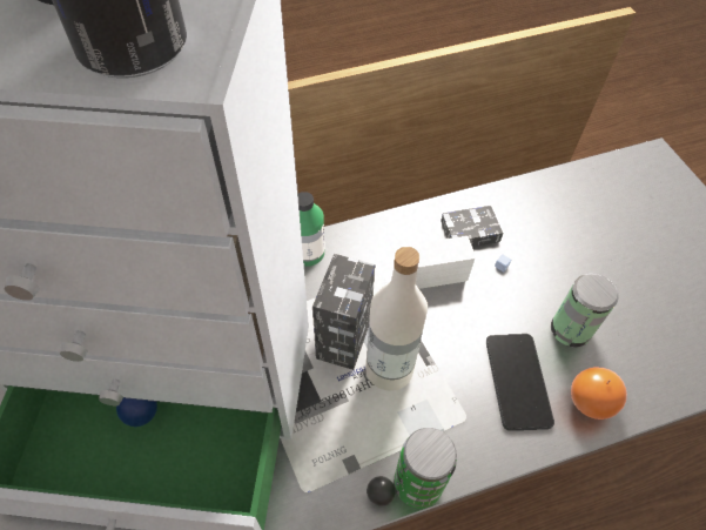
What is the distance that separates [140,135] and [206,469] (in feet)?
1.94

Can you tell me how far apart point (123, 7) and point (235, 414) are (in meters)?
0.66

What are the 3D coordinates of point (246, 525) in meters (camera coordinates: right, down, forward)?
(-0.126, 0.308, 0.697)

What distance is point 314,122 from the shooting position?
47.16 inches

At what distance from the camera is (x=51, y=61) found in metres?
0.40

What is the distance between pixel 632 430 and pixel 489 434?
8.43 inches

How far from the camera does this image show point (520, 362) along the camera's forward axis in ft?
3.12

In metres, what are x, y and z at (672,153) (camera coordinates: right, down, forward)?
(0.642, -0.224, 1.238)

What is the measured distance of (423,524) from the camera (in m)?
1.38

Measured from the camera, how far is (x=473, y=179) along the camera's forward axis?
152.5 centimetres

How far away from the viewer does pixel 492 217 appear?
109.8 cm

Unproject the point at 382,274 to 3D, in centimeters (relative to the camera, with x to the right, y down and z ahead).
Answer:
(5.1, 1.7, 105.5)

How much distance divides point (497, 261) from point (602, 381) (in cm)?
27.4

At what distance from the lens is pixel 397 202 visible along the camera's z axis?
1.49 m

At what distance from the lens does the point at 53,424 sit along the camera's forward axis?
871 mm

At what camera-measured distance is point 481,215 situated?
1.10 meters

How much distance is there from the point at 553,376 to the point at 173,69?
76.6cm
